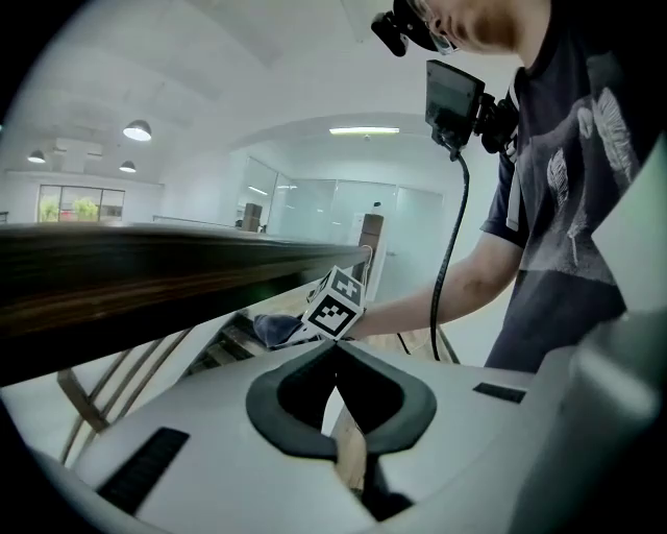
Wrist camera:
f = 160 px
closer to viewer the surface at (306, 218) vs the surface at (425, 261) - the surface at (425, 261)
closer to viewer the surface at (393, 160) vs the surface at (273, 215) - the surface at (393, 160)
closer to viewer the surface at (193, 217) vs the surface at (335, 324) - the surface at (335, 324)
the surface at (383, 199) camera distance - 2.8 m
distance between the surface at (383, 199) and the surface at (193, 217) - 3.7 m
